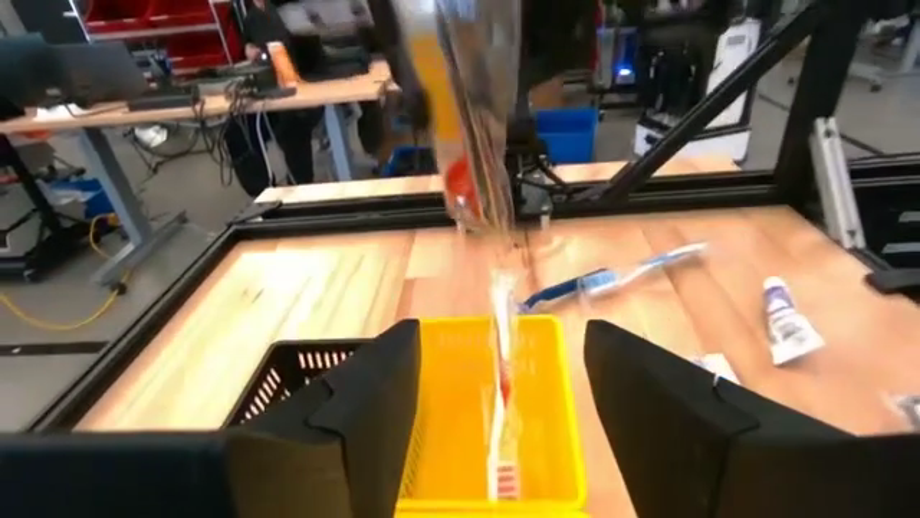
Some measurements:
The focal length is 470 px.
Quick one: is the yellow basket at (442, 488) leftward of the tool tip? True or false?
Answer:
True.
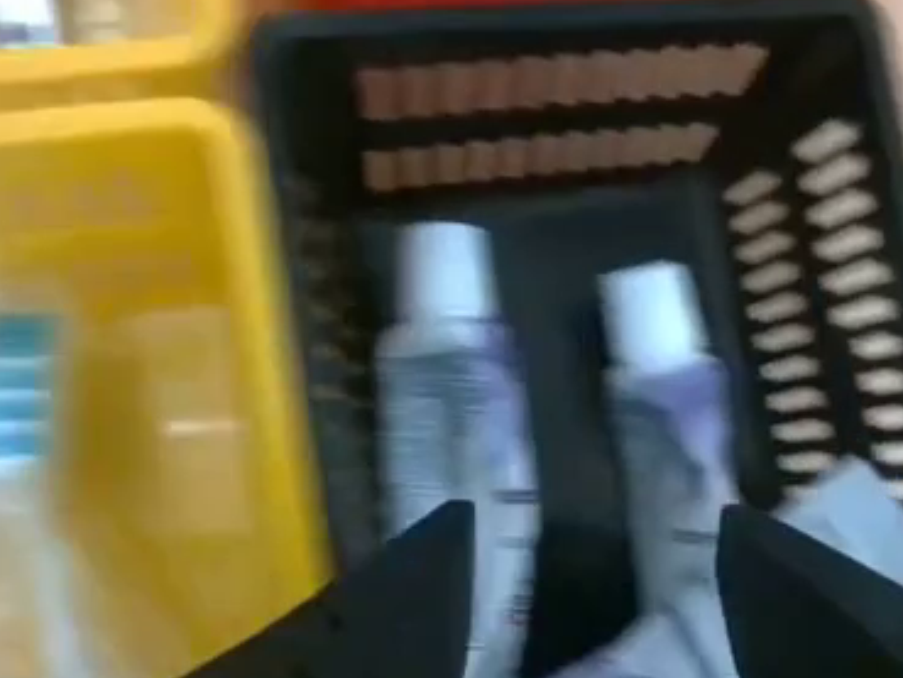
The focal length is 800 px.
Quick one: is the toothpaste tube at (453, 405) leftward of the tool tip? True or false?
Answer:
True.
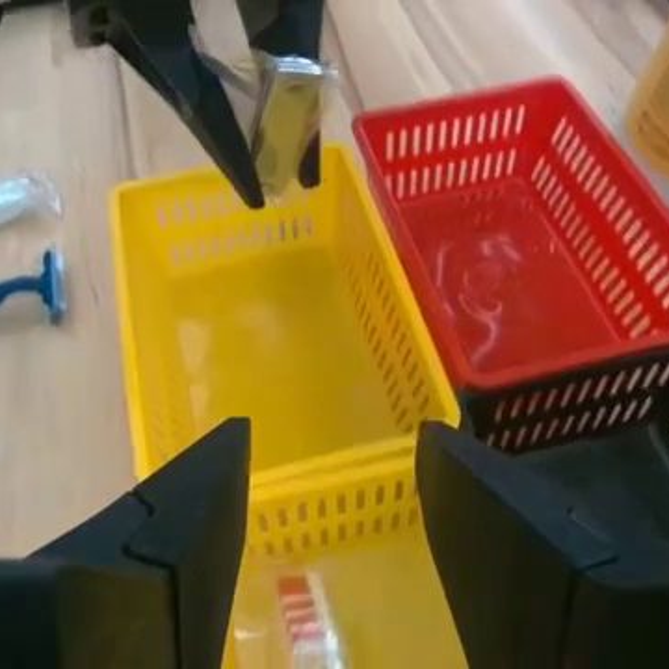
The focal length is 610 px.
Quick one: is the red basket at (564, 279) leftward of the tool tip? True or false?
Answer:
False.
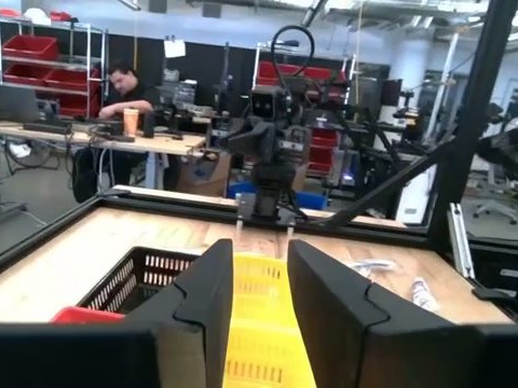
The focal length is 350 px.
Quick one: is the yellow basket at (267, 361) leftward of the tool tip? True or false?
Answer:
False.
